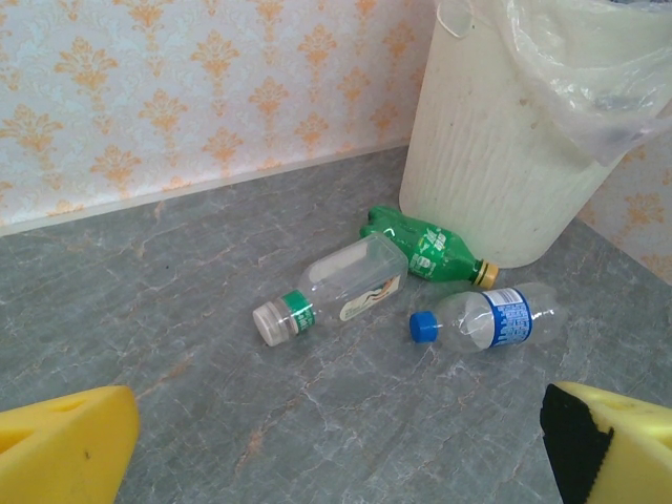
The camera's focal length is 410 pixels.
**Question:** Rotating the image by a full turn, which half holds the green bottle at 439,257, right or left?
**Answer:** Right

**Question:** If you cut the picture in two and binned the half with the green bottle at 439,257, which half, right or left, did you bin?
**Answer:** Right

